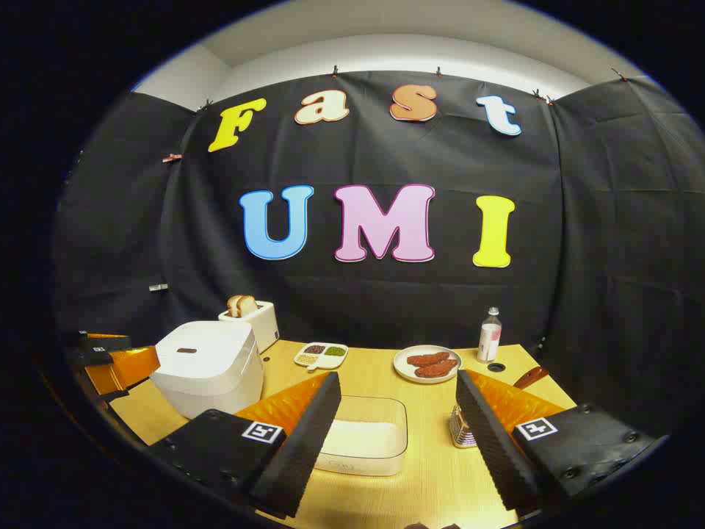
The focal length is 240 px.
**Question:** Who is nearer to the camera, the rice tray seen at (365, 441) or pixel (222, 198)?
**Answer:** rice tray seen at (365, 441)

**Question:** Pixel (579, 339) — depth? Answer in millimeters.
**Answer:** 562

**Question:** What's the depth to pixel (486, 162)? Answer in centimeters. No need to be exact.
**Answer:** 75

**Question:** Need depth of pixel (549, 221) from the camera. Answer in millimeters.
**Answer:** 721

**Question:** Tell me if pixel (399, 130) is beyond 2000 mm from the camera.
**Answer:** no

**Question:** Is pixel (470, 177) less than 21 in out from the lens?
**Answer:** no

